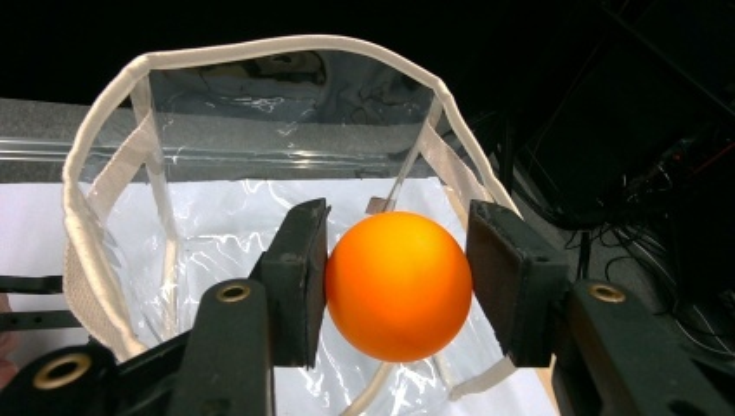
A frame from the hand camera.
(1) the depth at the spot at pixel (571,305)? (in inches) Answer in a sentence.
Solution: The range from the camera to the spot at pixel (571,305) is 2.7 inches.
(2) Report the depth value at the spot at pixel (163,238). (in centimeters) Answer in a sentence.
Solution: In camera coordinates, the spot at pixel (163,238) has a depth of 37.2 centimeters.
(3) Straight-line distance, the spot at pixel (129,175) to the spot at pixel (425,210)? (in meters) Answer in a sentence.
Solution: Between the spot at pixel (129,175) and the spot at pixel (425,210), the distance is 0.351 meters.
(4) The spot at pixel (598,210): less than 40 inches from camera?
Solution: No
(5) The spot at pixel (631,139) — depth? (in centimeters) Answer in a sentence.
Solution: Relative to the camera, the spot at pixel (631,139) sits at a depth of 124.7 centimeters.
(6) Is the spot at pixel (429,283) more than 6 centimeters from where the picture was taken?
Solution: Yes
